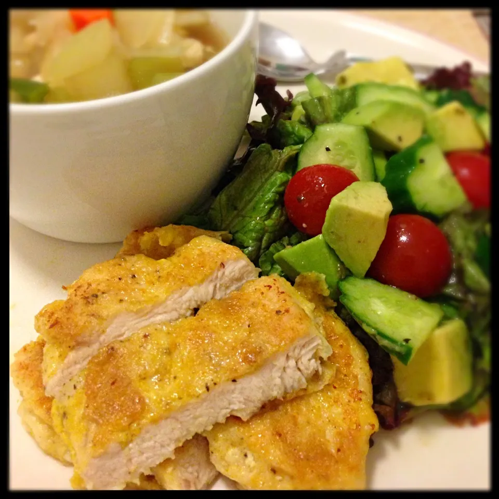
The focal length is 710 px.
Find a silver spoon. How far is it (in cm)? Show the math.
Position in the image: (300, 61)
Edge pixels: (259, 52), (484, 74)
Size in pixels = sqrt((484 - 259)**2 + (74 - 52)**2) = 226 px
True size ~ 11.9 cm
Distance from the camera = focal length * true size / size in pixels = 710 * 11.9 / 226 = 37.4 cm
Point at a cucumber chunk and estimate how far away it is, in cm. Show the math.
Position in the image: (390, 315)
Edge pixels: (339, 284), (427, 338)
Size in pixels = sqrt((427 - 339)**2 + (338 - 284)**2) = 103 px
True size ~ 3.6 cm
Distance from the camera = focal length * true size / size in pixels = 710 * 3.6 / 103 = 24.8 cm
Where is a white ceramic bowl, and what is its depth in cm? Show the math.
Position in the image: (134, 147)
Edge pixels: (11, 215), (254, 74)
Size in pixels = sqrt((254 - 11)**2 + (215 - 74)**2) = 281 px
True size ~ 9.9 cm
Distance from the camera = focal length * true size / size in pixels = 710 * 9.9 / 281 = 25.0 cm
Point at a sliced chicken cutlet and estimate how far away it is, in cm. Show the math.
Position in the image: (187, 380)
Edge pixels: (69, 445), (312, 310)
Size in pixels = sqrt((312 - 69)**2 + (445 - 310)**2) = 278 px
True size ~ 9.3 cm
Distance from the camera = focal length * true size / size in pixels = 710 * 9.3 / 278 = 23.8 cm
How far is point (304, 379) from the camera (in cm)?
24.6
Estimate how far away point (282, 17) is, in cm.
39.6
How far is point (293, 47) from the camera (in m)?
0.383
